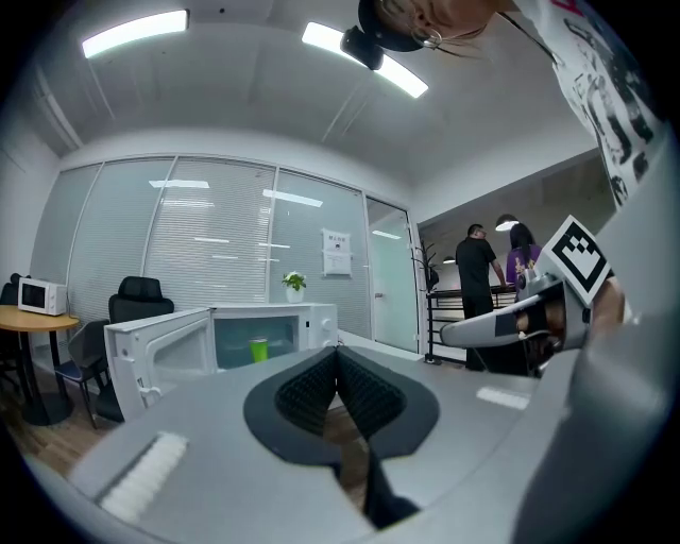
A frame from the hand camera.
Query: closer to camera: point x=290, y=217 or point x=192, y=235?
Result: point x=192, y=235
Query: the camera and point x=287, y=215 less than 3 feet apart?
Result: no
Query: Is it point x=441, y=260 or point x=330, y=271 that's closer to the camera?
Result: point x=330, y=271
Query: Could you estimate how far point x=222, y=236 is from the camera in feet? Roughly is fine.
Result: 4 feet
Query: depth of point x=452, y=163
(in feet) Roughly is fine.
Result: 6 feet
